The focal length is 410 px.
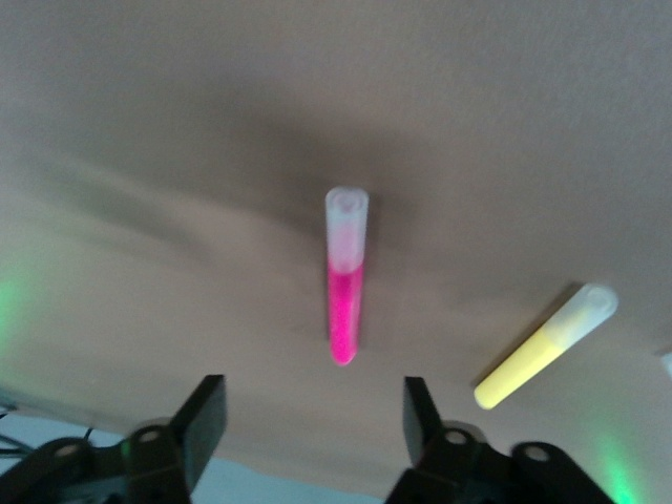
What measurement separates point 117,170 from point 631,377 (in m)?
0.284

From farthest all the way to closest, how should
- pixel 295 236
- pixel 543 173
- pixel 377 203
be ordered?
1. pixel 295 236
2. pixel 377 203
3. pixel 543 173

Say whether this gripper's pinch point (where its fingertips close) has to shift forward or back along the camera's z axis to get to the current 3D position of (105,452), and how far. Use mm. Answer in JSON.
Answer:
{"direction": "back", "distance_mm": 52}

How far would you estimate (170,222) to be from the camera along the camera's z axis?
178 millimetres

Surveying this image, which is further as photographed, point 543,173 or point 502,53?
point 543,173

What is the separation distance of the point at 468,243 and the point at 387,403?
0.655 feet

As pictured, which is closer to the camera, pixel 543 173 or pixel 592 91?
pixel 592 91

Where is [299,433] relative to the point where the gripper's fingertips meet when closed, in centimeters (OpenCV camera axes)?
(-3.1, 12.6, 26.7)

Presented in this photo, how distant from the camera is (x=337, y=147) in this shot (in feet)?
0.440

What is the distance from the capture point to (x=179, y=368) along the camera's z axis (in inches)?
12.78

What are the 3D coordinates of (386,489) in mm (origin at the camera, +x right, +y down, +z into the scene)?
(74, 359, 621)

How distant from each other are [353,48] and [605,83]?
67mm

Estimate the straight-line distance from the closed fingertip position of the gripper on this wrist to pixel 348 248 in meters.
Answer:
0.067

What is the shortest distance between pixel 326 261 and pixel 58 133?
0.373ft

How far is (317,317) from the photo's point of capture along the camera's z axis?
0.743ft

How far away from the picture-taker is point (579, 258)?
159mm

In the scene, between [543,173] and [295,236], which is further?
[295,236]

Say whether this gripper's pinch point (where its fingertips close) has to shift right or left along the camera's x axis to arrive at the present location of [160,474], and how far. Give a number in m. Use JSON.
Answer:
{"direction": "left", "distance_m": 0.029}

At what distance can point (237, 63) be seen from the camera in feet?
0.379

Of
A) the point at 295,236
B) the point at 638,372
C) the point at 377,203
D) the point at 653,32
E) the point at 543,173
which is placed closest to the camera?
the point at 653,32

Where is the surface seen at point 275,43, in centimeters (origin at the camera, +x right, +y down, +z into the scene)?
(-1.7, -5.8, 11.0)

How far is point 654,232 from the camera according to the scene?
143 millimetres

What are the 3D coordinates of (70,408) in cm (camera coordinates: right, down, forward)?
(-33.6, 19.1, 50.6)

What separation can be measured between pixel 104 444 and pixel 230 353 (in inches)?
18.17

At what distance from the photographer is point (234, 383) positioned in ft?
1.101

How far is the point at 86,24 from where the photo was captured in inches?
4.44
